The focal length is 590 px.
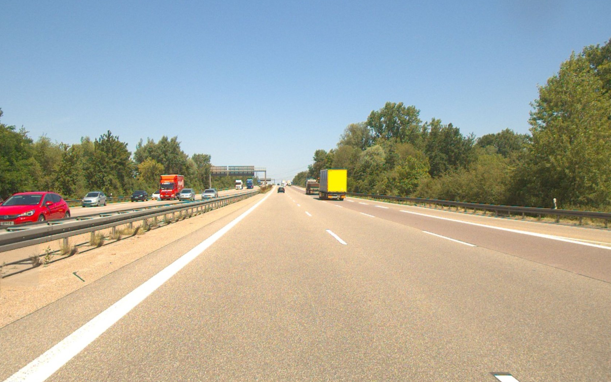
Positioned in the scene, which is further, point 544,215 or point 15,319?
point 544,215

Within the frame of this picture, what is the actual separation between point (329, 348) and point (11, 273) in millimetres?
7490

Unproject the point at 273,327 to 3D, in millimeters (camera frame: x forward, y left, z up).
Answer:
(6606, 362, -1455)

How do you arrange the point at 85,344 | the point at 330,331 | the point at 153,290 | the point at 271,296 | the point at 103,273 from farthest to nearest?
1. the point at 103,273
2. the point at 153,290
3. the point at 271,296
4. the point at 330,331
5. the point at 85,344

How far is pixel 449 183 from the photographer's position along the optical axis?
2318 inches

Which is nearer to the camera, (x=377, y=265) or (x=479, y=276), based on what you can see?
(x=479, y=276)

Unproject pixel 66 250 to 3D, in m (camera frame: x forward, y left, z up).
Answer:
(13.44, 5.47, -1.31)

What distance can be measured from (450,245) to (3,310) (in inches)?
497

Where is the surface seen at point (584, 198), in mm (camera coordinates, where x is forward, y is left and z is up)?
(39763, -18645, -500)

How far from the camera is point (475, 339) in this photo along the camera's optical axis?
245 inches

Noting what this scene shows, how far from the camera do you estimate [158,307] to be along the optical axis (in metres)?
7.65

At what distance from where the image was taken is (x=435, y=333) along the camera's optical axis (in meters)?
6.47

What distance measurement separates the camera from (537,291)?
933cm

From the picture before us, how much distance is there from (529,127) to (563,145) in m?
4.90

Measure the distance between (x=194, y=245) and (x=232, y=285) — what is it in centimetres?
673

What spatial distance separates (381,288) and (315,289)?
104 cm

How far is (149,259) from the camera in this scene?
12.7m

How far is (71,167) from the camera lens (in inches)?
3068

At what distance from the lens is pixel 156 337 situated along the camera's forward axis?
240 inches

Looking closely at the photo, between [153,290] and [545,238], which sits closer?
[153,290]

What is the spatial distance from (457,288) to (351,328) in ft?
11.0

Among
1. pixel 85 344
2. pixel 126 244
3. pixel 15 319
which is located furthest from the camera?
pixel 126 244

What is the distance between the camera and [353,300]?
8249 millimetres
